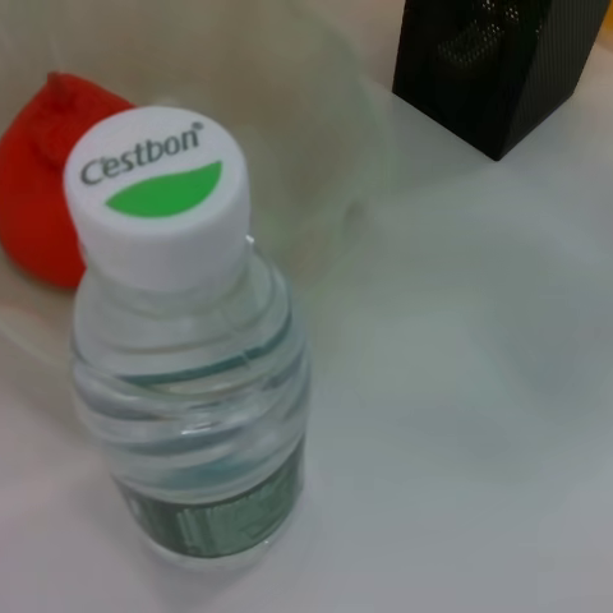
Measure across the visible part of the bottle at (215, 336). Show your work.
Actual size: about 5.6 cm
Edges: (73, 341), (304, 333)
Size in the image = sqrt((304 - 73)^2 + (341 - 333)^2) = 231 px
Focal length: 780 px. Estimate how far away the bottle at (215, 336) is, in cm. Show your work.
Depth = focal length * actual size / size in the image = 780 * 5.6 / 231 = 18.9 cm
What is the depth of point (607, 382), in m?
0.329
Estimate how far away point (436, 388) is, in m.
0.321
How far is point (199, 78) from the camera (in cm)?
38.2
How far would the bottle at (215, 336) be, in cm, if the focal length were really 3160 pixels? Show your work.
Depth = focal length * actual size / size in the image = 3160 * 5.6 / 231 = 76.6 cm
